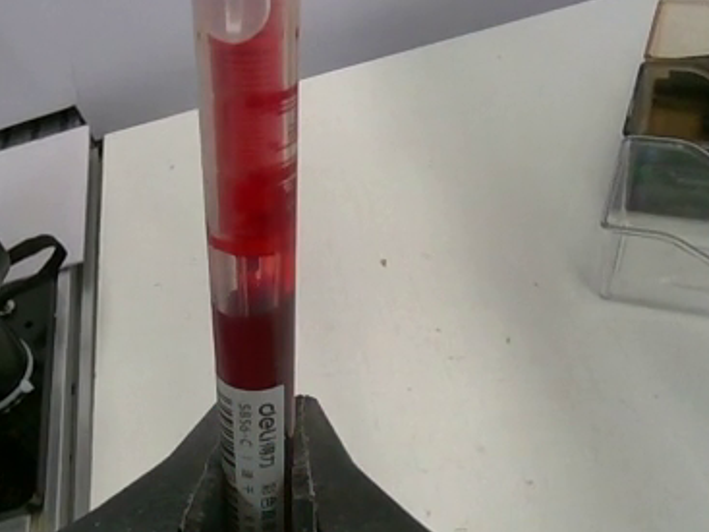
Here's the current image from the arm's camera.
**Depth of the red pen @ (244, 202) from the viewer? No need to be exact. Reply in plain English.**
I'd say 8 cm.

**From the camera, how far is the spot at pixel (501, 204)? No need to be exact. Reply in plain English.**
Maybe 55 cm.

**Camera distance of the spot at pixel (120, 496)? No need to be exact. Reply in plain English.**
About 9 cm from the camera.

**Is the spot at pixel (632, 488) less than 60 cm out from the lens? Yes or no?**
yes

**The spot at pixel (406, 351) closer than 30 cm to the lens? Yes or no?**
no

